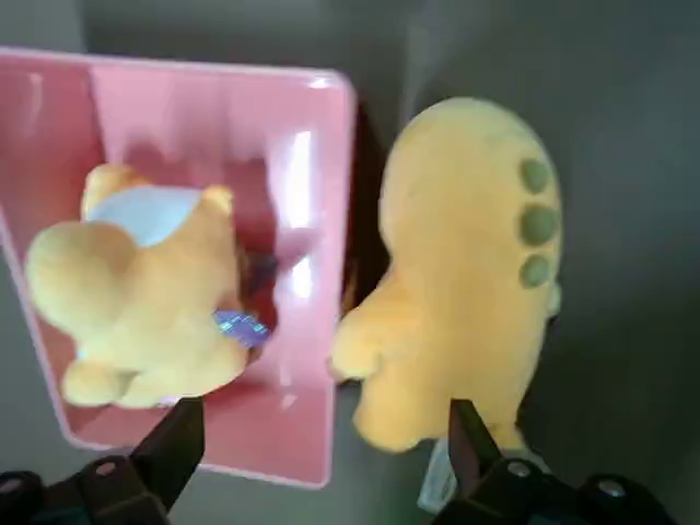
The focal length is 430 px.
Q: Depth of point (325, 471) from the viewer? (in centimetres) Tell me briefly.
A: 36.2 cm.
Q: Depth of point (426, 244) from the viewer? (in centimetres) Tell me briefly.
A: 24.8 cm.
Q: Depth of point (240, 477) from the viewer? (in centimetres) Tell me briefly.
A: 51.0 cm.
